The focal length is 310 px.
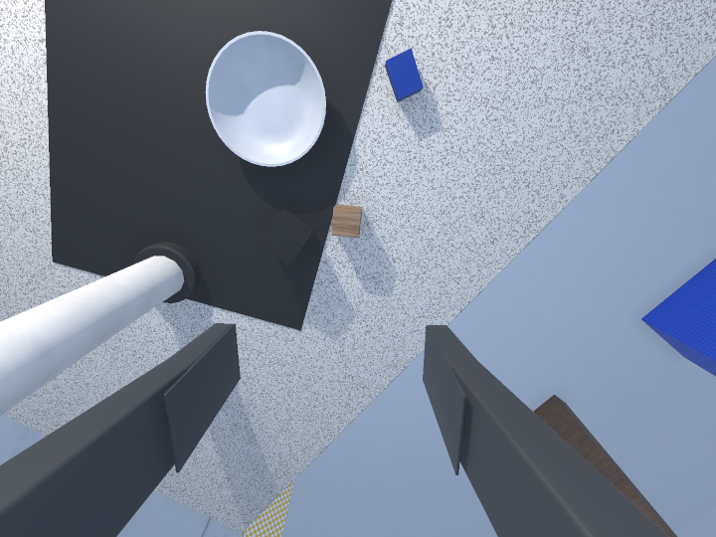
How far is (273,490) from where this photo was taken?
60.9 cm

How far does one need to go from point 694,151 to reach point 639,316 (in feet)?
2.266

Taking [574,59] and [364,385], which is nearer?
[574,59]

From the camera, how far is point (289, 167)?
40.8 cm

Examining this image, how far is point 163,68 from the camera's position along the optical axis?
0.374 metres

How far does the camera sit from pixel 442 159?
0.401 m

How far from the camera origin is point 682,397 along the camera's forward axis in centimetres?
150.0

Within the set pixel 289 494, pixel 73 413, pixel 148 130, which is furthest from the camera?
pixel 289 494

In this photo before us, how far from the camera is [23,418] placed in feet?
1.850

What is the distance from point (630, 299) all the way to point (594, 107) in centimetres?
136.6

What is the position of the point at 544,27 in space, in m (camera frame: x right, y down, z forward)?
(0.215, -0.279, 0.352)

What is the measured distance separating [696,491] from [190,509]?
2917mm

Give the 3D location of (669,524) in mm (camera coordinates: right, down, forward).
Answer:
(1829, 1503, 1790)

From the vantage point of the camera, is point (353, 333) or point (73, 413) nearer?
point (353, 333)

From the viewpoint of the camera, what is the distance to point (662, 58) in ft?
1.179

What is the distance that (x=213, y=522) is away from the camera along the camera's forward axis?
1763 millimetres

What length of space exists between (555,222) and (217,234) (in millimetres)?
1293
